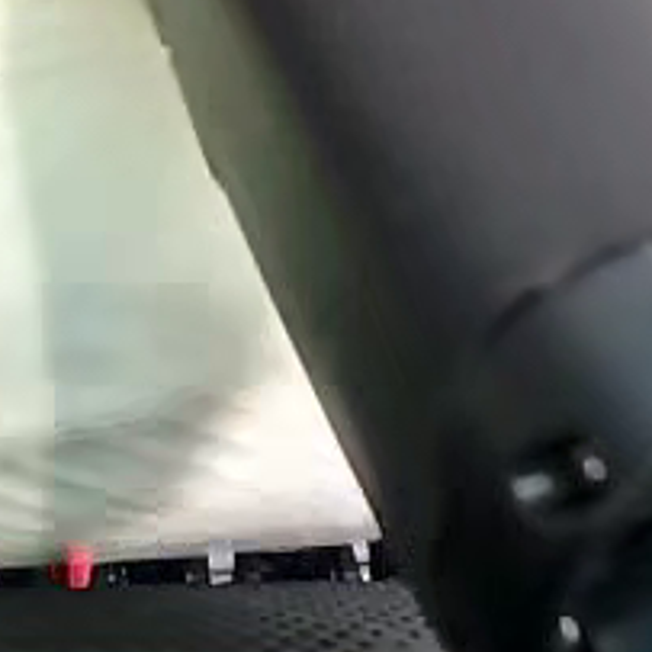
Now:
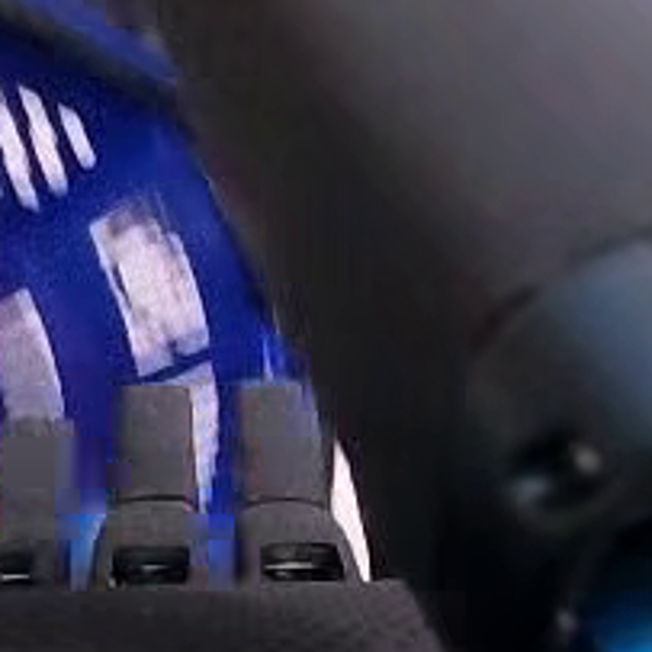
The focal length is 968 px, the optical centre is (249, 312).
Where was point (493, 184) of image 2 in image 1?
on the gripper
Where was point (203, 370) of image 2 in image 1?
hidden
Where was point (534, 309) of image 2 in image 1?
on the gripper
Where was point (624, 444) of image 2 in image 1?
on the gripper
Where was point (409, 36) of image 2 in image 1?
on the gripper
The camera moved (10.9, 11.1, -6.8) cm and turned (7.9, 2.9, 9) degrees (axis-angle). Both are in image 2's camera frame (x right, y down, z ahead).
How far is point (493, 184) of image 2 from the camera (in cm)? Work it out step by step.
Same point in image 1: it moves with the camera, so can't triangulate
Estimated depth ≈ 5.0 cm
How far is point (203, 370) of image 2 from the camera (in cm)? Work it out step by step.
Same point in image 1: hidden, so can't triangulate
Estimated depth ≈ 51.8 cm
